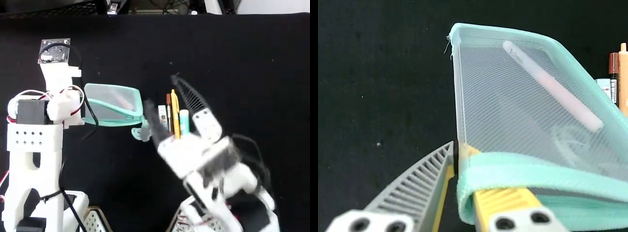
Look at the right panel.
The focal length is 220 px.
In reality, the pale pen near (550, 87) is 1.4 cm wide.
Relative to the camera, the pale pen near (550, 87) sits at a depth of 20.4 cm.
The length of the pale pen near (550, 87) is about 12.3 cm.
